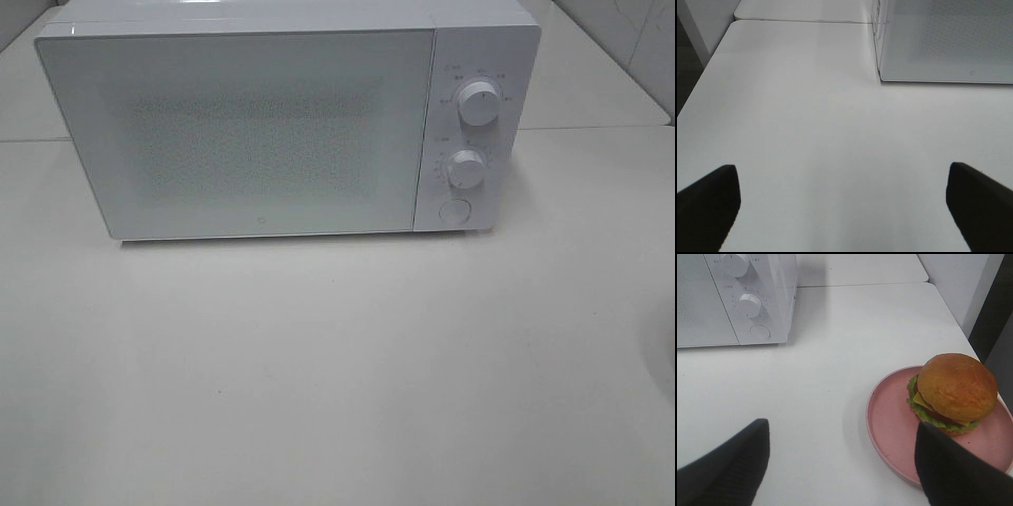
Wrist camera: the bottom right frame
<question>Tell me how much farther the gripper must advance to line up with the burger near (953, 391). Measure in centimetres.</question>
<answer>20.1 centimetres or so.</answer>
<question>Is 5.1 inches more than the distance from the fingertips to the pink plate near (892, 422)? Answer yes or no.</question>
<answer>no</answer>
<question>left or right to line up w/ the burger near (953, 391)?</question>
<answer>Right, no doubt.</answer>
